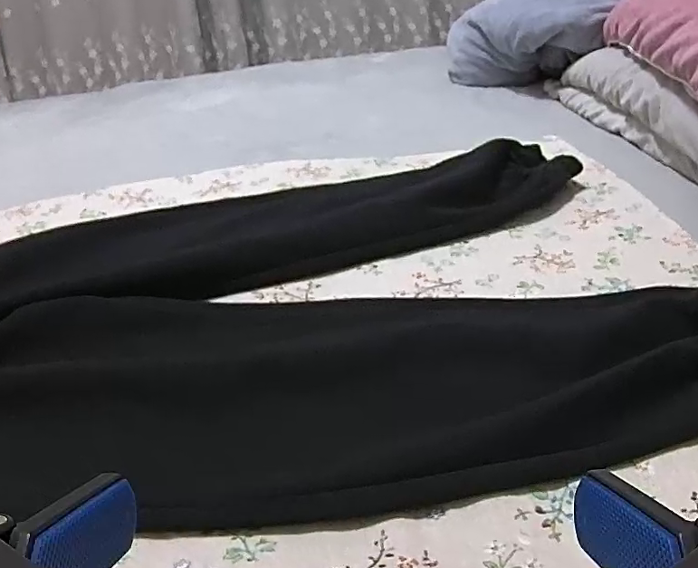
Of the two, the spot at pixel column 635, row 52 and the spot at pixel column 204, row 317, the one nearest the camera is the spot at pixel column 204, row 317.
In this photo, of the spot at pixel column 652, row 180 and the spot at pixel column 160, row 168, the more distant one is the spot at pixel column 160, row 168.
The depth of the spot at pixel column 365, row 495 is 33.8 cm.
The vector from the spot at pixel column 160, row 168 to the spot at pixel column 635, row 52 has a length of 63.9 cm.
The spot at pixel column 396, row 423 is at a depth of 38.4 cm.
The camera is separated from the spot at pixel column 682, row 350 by 38.8 cm.
